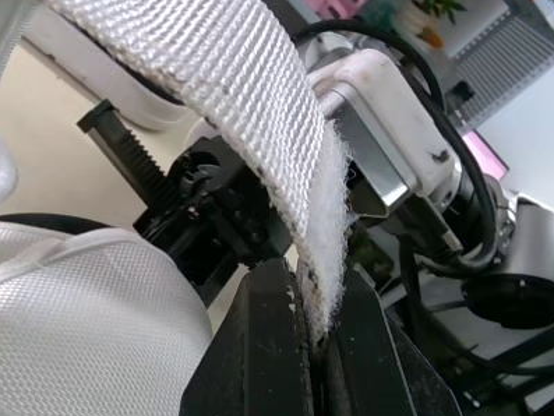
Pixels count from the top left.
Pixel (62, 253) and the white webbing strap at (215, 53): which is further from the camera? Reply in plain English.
pixel (62, 253)
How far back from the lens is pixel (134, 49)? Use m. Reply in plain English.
It's 0.064 m away.
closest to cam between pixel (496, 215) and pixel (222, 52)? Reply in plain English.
Pixel (222, 52) is in front.
